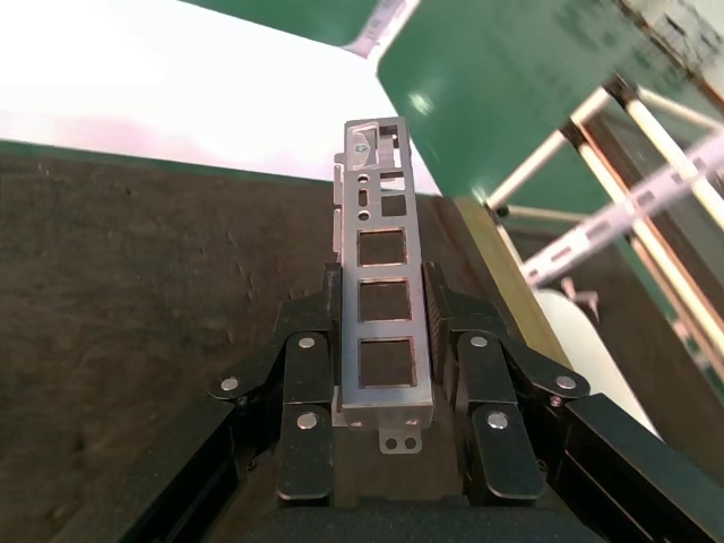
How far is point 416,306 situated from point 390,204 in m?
0.04

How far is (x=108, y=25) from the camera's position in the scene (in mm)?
439

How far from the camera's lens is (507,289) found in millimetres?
405

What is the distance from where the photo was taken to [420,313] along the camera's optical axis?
0.496 ft

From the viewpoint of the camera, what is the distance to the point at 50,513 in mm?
180

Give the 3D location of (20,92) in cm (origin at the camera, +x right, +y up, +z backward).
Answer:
(-25.3, 13.3, -35.9)

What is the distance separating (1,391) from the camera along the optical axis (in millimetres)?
192

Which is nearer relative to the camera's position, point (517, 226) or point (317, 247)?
point (317, 247)

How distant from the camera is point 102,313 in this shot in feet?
0.75

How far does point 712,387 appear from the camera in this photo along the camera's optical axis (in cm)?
137.5

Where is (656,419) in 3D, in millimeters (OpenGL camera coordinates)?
(725, -364, -1209)

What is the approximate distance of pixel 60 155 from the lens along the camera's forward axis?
0.867 ft

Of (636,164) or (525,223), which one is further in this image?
(525,223)

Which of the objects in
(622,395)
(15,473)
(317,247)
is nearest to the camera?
(15,473)

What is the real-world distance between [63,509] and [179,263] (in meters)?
0.13

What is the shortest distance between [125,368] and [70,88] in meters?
0.28

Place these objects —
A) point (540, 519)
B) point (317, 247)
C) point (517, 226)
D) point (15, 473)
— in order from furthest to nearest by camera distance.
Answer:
point (517, 226) > point (317, 247) > point (15, 473) > point (540, 519)

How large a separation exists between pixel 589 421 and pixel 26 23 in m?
0.49

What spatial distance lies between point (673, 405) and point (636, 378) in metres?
0.13

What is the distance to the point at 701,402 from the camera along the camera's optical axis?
133.8cm

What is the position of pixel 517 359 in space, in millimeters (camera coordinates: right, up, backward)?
(36, -20, -114)

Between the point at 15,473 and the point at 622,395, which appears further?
the point at 622,395
